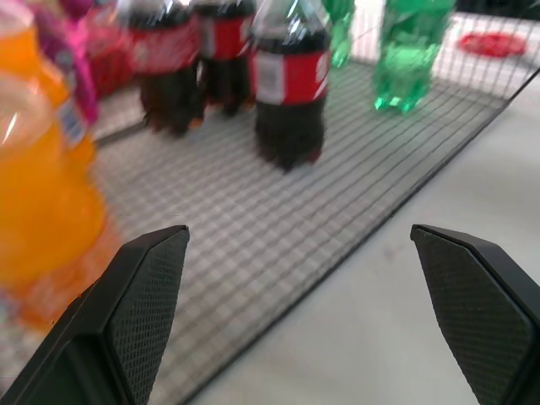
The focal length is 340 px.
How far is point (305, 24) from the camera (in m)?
0.220
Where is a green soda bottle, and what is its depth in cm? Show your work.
Position in the image: (415, 24)
Opposite edges: (380, 48), (434, 58)
Apparent size = sqrt((434 - 380)^2 + (58 - 48)^2) = 55 px
Physical size ≈ 5.2 cm
Distance = focal length * physical size / apparent size = 340 * 5.2 / 55 = 32.1 cm
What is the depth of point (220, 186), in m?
0.266
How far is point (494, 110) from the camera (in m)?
0.343
